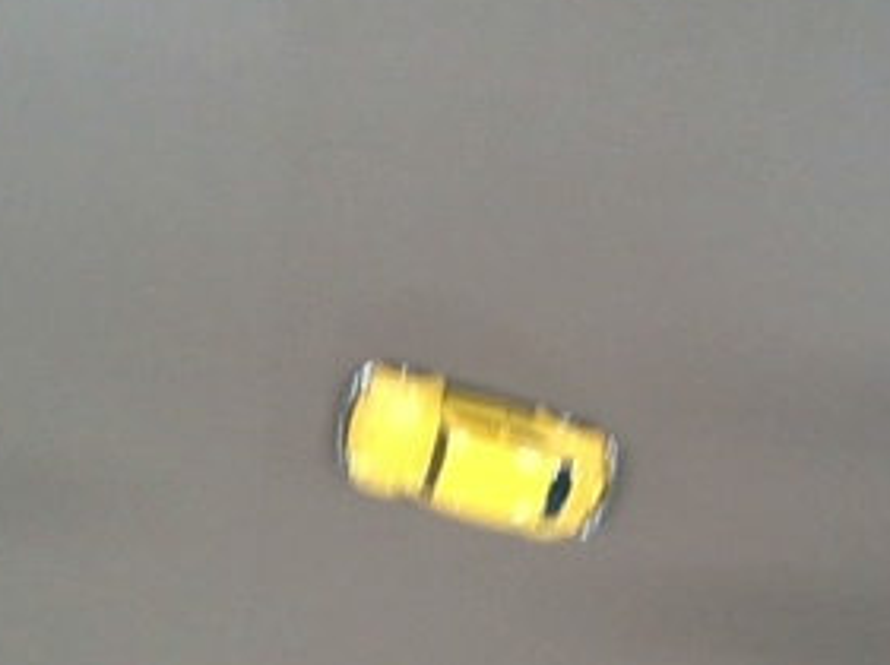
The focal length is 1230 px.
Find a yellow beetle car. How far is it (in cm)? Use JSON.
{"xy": [460, 451], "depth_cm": 47.3}
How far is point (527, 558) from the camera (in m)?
0.519
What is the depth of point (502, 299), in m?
0.488
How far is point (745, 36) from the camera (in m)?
0.455
